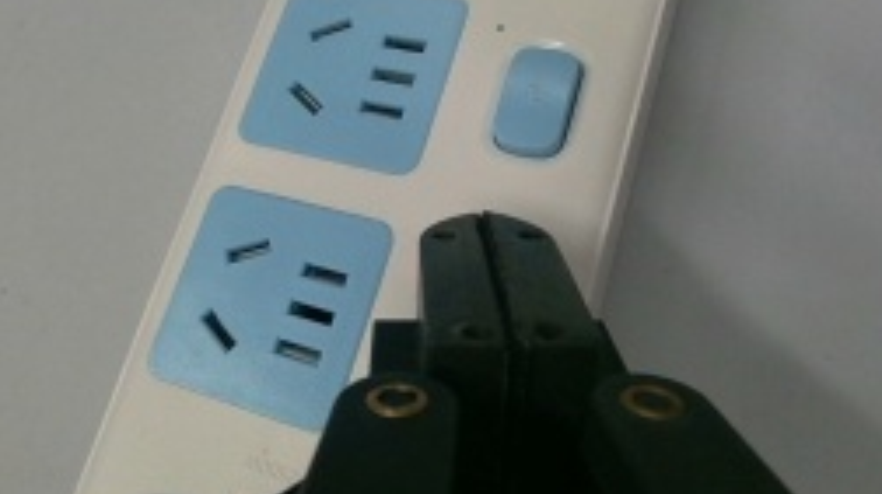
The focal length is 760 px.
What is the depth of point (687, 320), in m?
0.133
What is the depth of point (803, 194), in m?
0.134
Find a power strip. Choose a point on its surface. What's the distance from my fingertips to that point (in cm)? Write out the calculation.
Where the fingertips would meet: pixel (461, 264), depth ≈ 11.2 cm
Power strip: pixel (432, 99), depth ≈ 12.6 cm
Ahead = object depth - fingertip depth = 12.6 - 11.2 = 1.4 cm
Right of the fingertips ≈ -0.4 cm
Down from the fingertips ≈ -2.6 cm
Total distance = √(ahead² + right² + down²) = √(1.4² + (-0.4)² + (-2.6)²) = 3.0 cm
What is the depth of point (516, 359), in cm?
7.2
